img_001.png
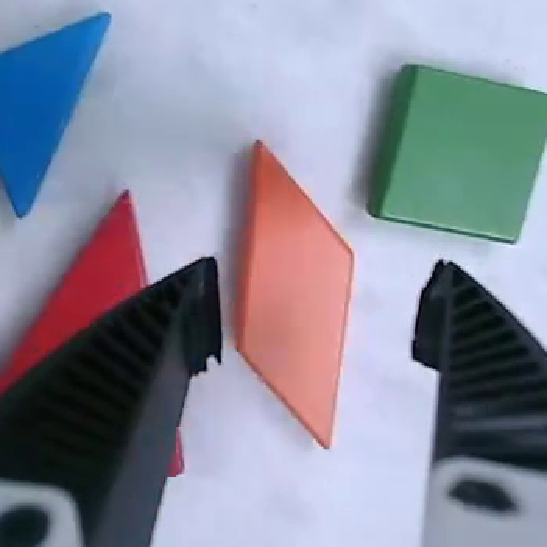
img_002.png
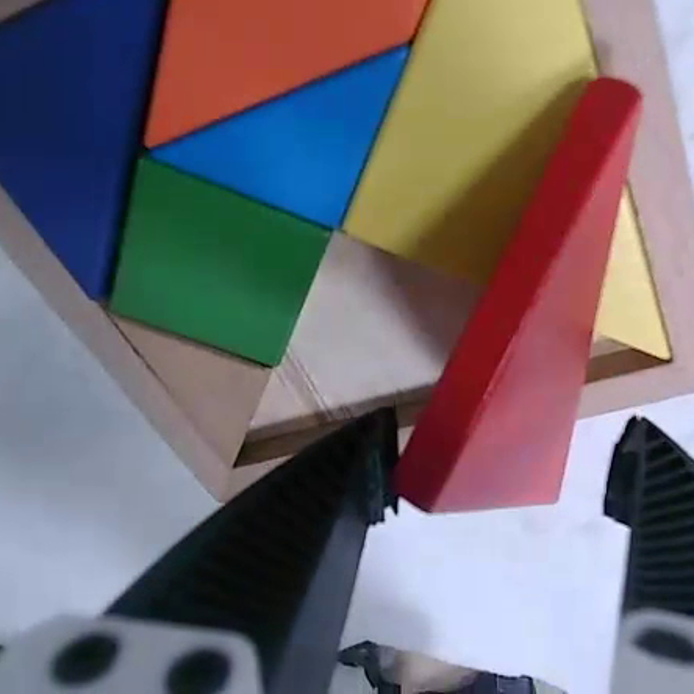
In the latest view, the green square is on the left.
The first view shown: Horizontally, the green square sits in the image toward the right.
